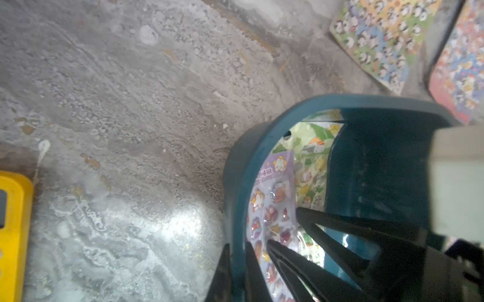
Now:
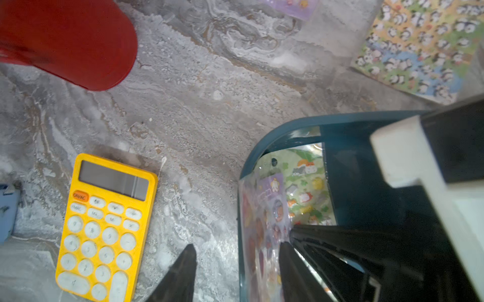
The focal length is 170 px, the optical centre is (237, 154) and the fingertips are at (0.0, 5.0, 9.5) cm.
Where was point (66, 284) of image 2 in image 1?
out of view
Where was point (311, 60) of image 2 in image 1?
[289, 10]
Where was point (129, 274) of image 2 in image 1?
out of view
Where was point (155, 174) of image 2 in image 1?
[25, 176]
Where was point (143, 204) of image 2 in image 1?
[4, 234]
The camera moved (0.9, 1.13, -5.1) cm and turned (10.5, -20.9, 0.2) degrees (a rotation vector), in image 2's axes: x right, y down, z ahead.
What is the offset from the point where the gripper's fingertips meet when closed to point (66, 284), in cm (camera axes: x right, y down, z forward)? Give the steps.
Same point in image 1: out of view, so can't triangulate
Depth ≈ 17.2 cm
Right of the camera ≈ -17.4 cm
Down from the camera ≈ 12.4 cm
Offset = (right, down, depth) - fingertips = (-17.4, 12.4, 17.2) - (0.0, 5.0, 9.5) = (-17.4, 7.4, 7.7) cm
Is that point where the fingertips would close? no
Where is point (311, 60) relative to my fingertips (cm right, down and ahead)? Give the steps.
Same point in image 1: (289, 10)
Lens distortion: small
Without the rotation = (289, 10) rotated by (-10.5, 20.9, -0.2) degrees = (355, 36)
Disparity in x = 355 - 311 = 44 px
Pixels from centre = 355 - 237 = 118 px
Depth = (focal length * move right - pixels from centre * move ahead) / disparity = (170 * 0.9 - 118 * (-5.1)) / 44 = (153 - (-601.8)) / 44 = 754.8 / 44 = 17.2 cm
Right of the camera ≈ 7.5 cm
Down from the camera ≈ -9.0 cm
Offset = (right, down, depth) - fingertips = (7.5, -9.0, 17.2) - (0.0, 5.0, 9.5) = (7.5, -14.0, 7.7) cm
Is that point where the fingertips would close? no
